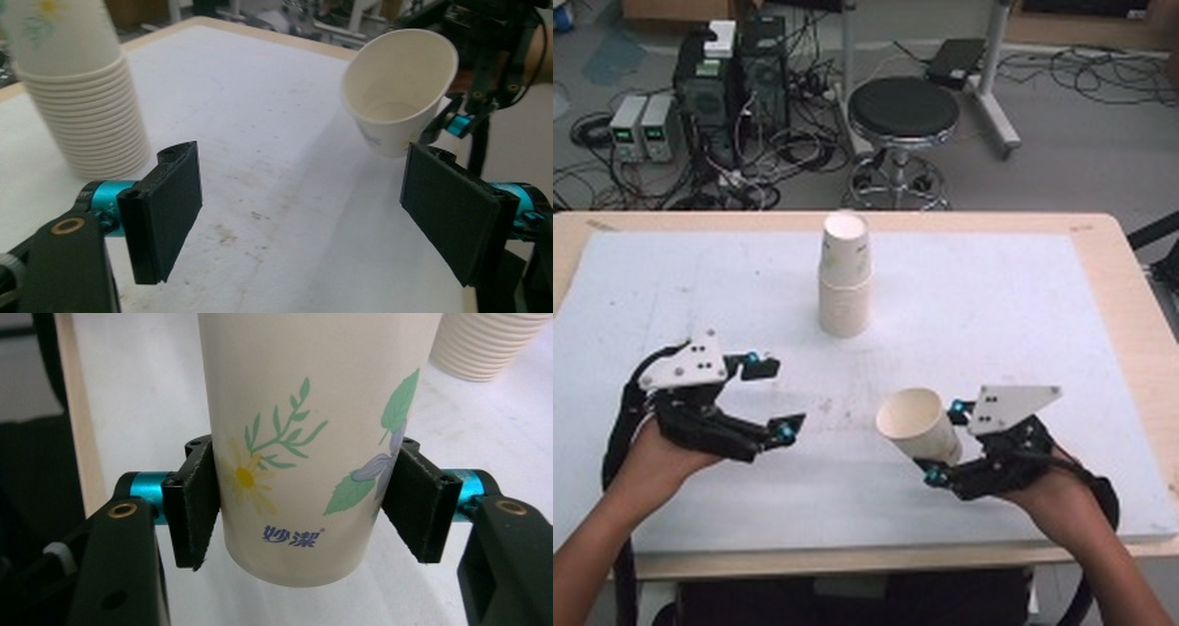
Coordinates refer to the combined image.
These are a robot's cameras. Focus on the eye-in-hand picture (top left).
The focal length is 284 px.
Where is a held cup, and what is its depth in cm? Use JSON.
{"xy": [398, 91], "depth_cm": 23.6}
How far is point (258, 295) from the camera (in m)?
0.19
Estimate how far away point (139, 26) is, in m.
2.29
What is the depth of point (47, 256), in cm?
5.3
